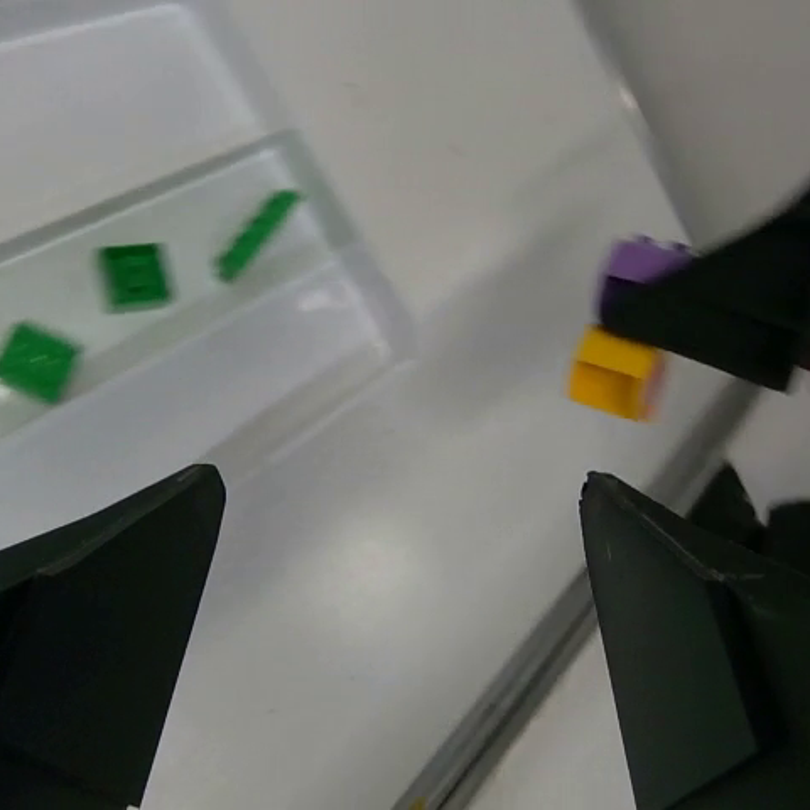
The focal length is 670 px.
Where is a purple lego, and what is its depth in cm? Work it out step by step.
Position in the image: (642, 260)
Opposite edges: (616, 245), (643, 283)
Span in the image = sqrt((643 - 616)^2 + (283 - 245)^2) = 47 px
Real span: about 2.1 cm
Depth = focal length * real span / span in the image = 670 * 2.1 / 47 = 29.9 cm
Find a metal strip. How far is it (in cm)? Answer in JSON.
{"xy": [461, 766], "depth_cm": 46.0}
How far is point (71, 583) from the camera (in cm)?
8.9
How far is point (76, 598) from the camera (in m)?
0.090
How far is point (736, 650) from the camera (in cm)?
7.6
